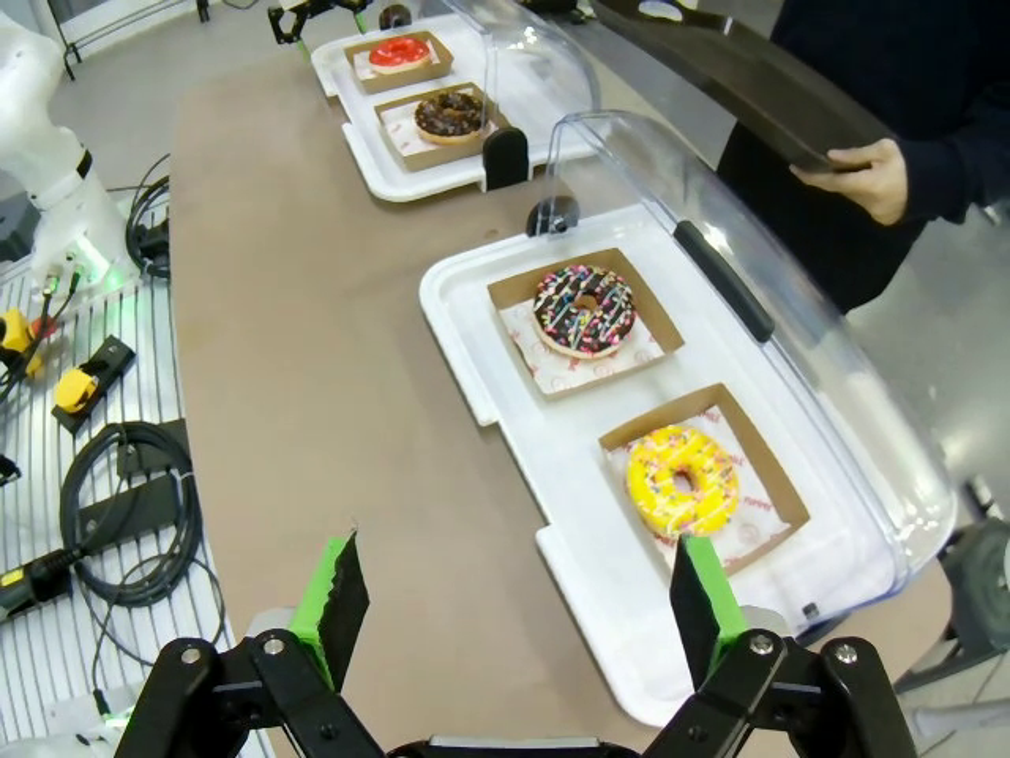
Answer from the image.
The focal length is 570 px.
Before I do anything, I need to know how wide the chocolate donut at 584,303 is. 92 mm
